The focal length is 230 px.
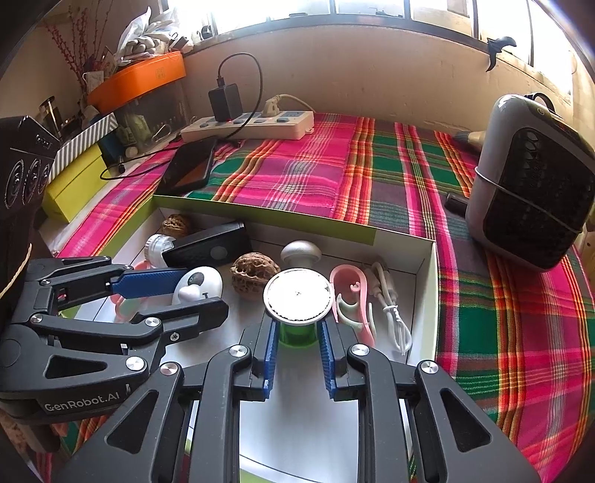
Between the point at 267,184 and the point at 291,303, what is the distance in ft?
0.53

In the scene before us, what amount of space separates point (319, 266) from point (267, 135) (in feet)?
0.83

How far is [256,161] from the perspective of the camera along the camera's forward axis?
0.27 m

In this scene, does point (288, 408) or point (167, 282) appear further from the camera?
point (167, 282)

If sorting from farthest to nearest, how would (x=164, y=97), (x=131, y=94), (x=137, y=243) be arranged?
(x=164, y=97) → (x=131, y=94) → (x=137, y=243)

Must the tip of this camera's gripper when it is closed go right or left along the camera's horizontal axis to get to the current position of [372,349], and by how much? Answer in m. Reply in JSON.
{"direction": "right", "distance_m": 0.029}

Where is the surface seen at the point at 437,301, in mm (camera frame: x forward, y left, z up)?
(94, -69, -25)

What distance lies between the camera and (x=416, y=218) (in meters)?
0.18

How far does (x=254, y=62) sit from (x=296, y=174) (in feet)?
1.18

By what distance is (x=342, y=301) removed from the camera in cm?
12.5

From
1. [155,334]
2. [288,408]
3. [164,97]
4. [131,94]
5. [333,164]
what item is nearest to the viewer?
[155,334]

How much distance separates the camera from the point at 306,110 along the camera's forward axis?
1.290ft

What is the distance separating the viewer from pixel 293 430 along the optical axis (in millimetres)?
92

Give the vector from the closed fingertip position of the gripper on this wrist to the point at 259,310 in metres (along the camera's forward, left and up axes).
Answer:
(0.012, 0.024, -0.002)

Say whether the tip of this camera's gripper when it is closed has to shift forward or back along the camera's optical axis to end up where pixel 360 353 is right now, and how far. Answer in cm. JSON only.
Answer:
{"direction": "back", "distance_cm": 5.2}

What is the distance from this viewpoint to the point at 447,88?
0.28 m

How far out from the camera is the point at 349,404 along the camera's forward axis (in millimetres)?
98

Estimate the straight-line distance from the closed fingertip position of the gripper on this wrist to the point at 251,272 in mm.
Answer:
36

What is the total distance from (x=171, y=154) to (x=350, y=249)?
0.39 m

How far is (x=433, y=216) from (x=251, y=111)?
1.504ft

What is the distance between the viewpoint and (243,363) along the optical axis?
0.07m

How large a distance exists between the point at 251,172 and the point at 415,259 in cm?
20.3

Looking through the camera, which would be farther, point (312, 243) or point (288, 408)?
point (312, 243)

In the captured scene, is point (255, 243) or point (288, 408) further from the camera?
point (255, 243)

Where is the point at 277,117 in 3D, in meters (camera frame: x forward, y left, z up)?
(0.322, 0.029, 0.210)

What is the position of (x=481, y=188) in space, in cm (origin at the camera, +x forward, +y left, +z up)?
(12.7, -14.1, 4.7)

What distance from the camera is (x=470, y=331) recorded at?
112 mm
